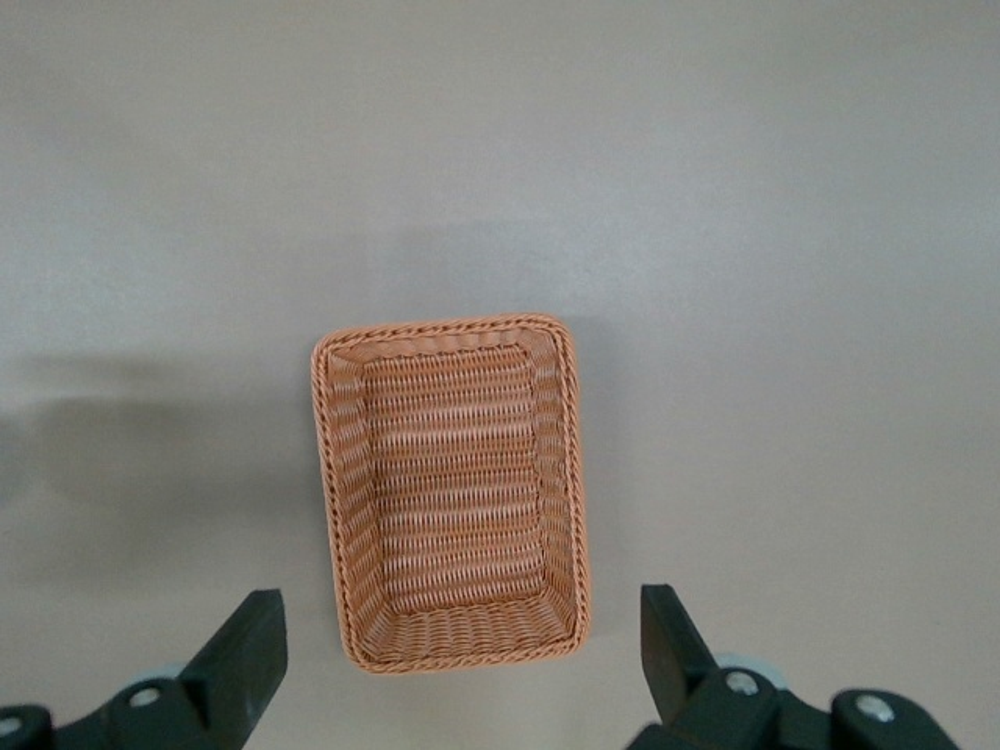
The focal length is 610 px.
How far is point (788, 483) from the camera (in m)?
0.643
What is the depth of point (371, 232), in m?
0.603
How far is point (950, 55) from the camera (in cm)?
60.0
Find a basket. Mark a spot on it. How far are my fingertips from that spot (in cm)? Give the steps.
Where the fingertips would meet: pixel (464, 597), depth ≈ 16.4 cm
Basket: pixel (449, 425), depth ≈ 62.5 cm
Forward = object depth - fingertip depth = 62.5 - 16.4 = 46.1 cm
Right of the fingertips ≈ -4.6 cm
Down from the fingertips ≈ -1.0 cm
Total distance = sqrt(forward^2 + right^2 + down^2) = sqrt(46.1^2 + (-4.6)^2 + (-1.0)^2) = 46.3 cm
